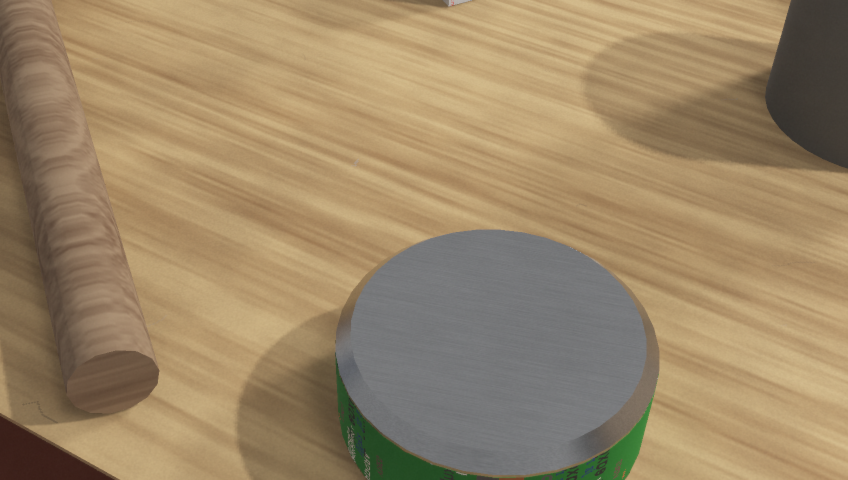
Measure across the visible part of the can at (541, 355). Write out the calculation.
True size ≈ 8.3 cm
Opposite edges: (335, 355), (658, 355)
Apparent size = 658 - 335 = 323 px
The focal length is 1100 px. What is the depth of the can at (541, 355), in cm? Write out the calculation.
Distance = focal length · true size / apparent size = 1100 · 8.3 / 323 = 28.3 cm
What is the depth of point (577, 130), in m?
0.41
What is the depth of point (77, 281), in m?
0.31
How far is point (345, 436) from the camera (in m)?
0.29
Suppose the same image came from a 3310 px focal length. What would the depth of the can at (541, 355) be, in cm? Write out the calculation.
Distance = focal length · true size / apparent size = 3310 · 8.3 / 323 = 85.1 cm
